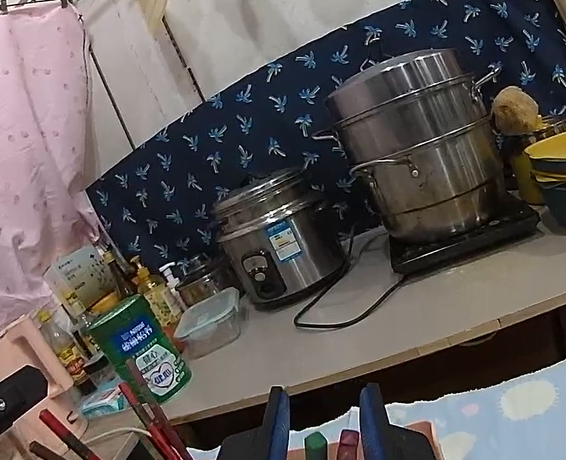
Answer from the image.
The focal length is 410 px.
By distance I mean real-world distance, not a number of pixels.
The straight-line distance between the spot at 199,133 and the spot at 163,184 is 7 inches.
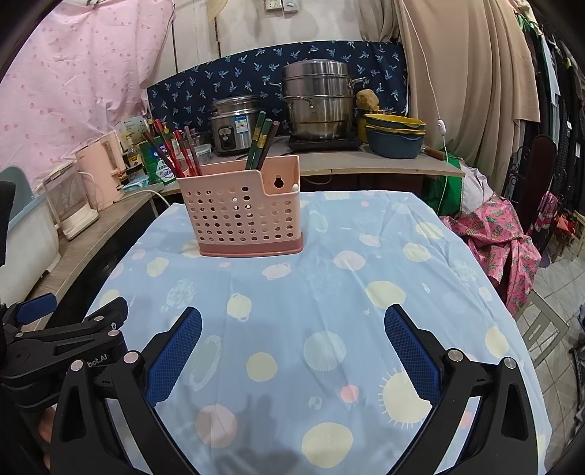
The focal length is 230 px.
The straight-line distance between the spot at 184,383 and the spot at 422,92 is 51 inches.
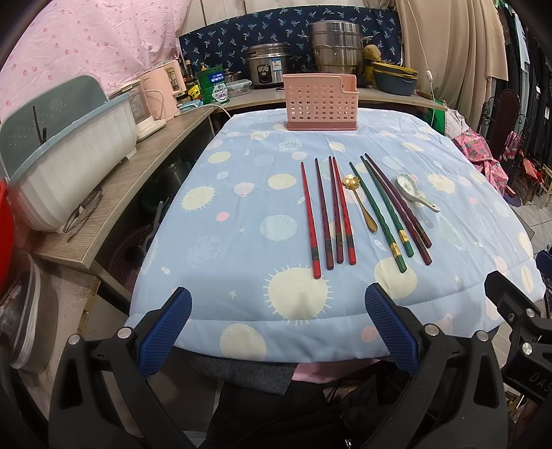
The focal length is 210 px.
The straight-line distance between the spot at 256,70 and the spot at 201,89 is 13 inches.
